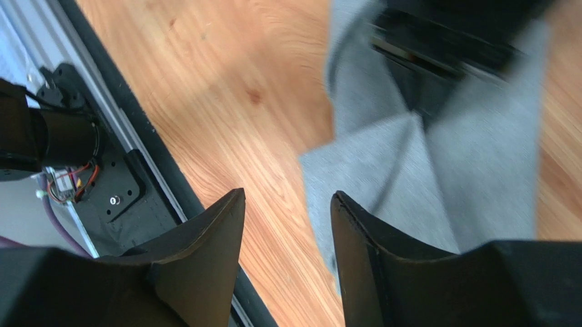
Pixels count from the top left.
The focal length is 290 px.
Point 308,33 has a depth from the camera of 269 mm.
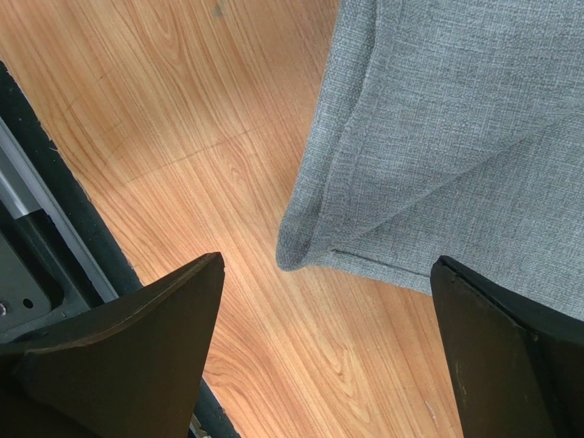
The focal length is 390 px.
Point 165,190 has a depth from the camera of 198 mm.
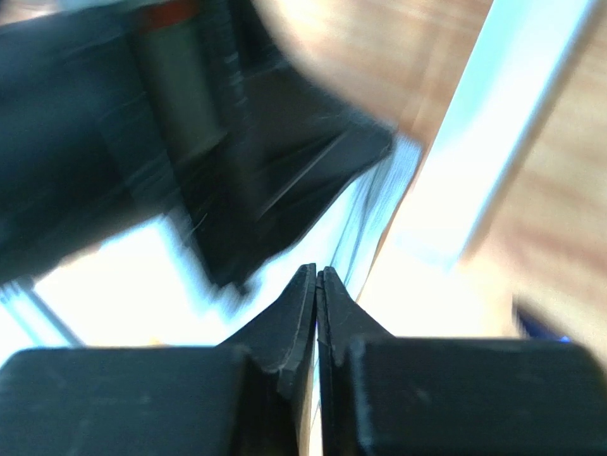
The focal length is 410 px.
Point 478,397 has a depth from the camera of 31 mm.
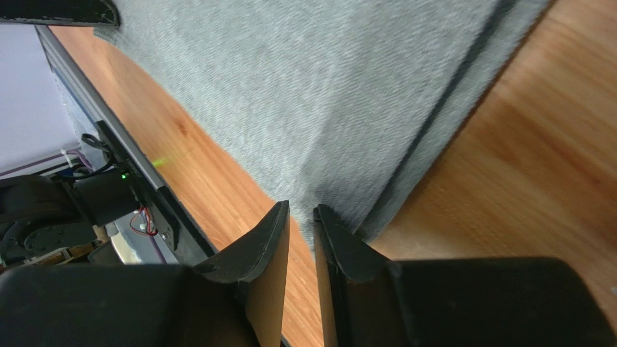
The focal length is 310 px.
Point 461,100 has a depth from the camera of 88 mm.
